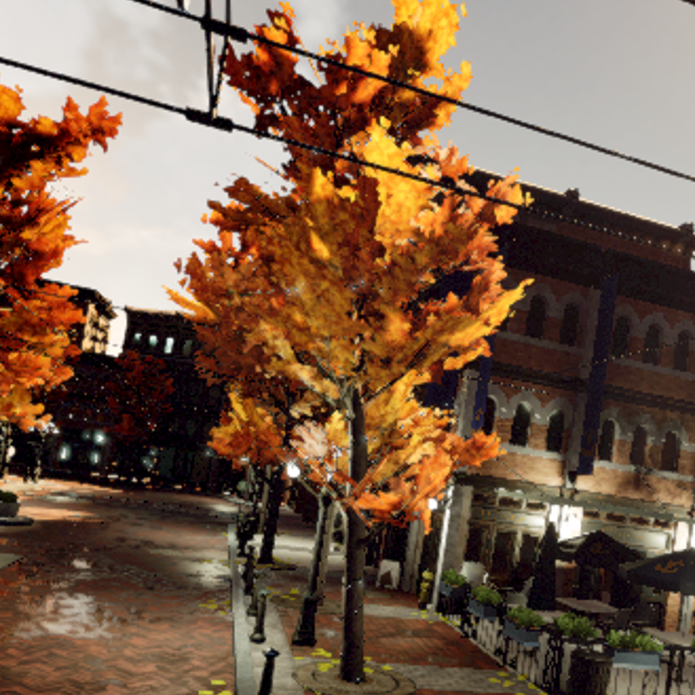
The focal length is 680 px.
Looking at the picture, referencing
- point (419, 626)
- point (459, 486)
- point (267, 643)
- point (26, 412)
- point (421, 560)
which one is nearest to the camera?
point (267, 643)

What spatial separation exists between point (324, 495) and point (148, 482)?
46.3m

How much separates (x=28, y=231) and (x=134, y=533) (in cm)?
1377

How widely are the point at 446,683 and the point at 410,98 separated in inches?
363

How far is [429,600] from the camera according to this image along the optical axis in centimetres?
1676

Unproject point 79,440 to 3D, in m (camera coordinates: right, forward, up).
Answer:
(-21.60, 58.28, -8.09)

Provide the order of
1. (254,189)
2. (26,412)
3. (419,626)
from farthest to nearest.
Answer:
(26,412)
(419,626)
(254,189)

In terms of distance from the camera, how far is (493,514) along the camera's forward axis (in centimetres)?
1635

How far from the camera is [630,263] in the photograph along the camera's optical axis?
58.3ft

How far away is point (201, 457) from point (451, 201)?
50633 millimetres

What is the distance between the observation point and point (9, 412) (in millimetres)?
36706

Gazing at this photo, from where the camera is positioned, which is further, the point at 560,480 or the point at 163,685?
the point at 560,480

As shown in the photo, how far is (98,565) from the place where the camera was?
1734 centimetres

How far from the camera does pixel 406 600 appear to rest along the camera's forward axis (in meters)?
16.8

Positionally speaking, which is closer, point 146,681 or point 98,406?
point 146,681

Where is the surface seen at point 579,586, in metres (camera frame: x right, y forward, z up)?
(6.12, 16.45, -6.28)

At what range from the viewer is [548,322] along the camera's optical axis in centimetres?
1719

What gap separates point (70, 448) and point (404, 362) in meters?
54.3

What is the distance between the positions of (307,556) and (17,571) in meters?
9.76

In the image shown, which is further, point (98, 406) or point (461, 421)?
point (98, 406)

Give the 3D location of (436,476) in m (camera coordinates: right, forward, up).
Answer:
(1.19, 8.64, -1.72)

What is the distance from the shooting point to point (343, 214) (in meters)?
8.78

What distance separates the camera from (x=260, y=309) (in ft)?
33.9
